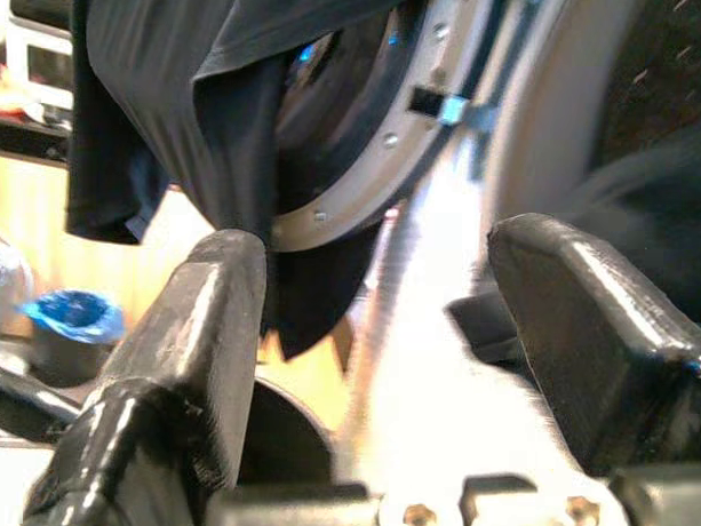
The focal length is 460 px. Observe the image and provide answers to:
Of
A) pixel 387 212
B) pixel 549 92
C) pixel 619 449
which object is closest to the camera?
pixel 619 449

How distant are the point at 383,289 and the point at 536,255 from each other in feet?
0.81

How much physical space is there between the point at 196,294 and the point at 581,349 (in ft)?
0.19

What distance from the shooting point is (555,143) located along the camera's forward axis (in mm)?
245

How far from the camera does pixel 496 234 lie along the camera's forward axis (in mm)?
101

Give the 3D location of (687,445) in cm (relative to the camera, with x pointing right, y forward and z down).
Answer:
(4.1, 5.6, 2.2)

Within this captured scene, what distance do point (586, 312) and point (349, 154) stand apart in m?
0.28

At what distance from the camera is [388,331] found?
12.23 inches

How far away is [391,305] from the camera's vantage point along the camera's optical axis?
31.3 centimetres

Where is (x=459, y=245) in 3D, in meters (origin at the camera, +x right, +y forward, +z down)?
(0.066, 0.280, -0.011)

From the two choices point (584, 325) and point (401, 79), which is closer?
point (584, 325)

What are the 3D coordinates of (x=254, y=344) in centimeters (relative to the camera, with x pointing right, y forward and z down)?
(-1.7, 8.2, 1.4)

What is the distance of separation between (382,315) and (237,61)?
0.616 feet

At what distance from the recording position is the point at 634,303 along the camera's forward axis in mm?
62

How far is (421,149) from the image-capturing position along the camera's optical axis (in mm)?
296

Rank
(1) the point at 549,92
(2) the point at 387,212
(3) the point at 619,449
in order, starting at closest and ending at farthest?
(3) the point at 619,449 → (1) the point at 549,92 → (2) the point at 387,212

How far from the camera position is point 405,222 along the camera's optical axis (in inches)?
12.33

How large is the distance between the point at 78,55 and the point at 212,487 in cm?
53.2

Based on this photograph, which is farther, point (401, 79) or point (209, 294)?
point (401, 79)

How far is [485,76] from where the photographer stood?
26.8cm

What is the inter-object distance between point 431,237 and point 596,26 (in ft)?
0.46

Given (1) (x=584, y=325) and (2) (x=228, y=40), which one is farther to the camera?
(2) (x=228, y=40)

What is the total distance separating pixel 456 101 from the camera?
27.7 cm
